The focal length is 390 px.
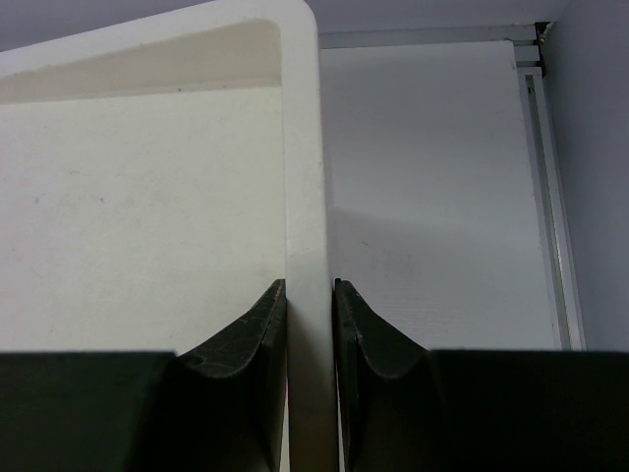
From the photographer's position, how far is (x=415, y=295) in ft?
1.271

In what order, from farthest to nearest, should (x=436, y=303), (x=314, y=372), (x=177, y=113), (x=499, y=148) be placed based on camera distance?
(x=499, y=148)
(x=436, y=303)
(x=177, y=113)
(x=314, y=372)

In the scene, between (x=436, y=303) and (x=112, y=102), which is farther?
(x=436, y=303)

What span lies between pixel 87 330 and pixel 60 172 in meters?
0.075

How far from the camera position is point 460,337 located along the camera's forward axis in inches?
14.76

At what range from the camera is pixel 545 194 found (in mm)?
426

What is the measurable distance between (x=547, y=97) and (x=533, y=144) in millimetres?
74

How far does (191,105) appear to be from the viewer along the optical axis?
17.8 cm

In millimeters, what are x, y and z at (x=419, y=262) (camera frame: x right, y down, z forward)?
(110, 28, 395)

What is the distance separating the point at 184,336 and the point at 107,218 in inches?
2.51

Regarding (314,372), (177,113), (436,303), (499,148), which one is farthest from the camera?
(499,148)

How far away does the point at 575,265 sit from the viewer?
42.3 cm

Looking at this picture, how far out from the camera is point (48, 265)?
0.557ft

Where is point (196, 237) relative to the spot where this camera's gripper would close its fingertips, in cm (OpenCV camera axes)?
(-4.9, -1.9, 1.5)

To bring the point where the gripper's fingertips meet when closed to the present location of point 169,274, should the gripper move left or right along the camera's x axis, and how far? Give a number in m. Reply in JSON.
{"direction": "left", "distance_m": 0.059}

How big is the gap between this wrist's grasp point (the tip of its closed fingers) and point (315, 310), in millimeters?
31

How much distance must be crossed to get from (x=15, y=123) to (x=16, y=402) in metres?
0.208

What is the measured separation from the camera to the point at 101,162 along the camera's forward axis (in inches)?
6.97

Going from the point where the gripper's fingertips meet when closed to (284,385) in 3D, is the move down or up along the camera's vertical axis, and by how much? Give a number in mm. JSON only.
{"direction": "down", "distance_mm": 20}

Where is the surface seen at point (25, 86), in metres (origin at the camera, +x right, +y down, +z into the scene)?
(-0.135, -0.070, 0.181)

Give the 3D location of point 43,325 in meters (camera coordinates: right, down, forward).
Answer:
(-0.115, 0.039, 0.165)

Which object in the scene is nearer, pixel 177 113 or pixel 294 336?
pixel 294 336

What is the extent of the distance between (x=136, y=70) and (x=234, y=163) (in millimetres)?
61

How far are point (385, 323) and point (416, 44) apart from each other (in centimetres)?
44.8

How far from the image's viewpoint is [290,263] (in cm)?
12.2

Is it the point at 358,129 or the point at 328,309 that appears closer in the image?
the point at 328,309

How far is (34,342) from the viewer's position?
0.164m
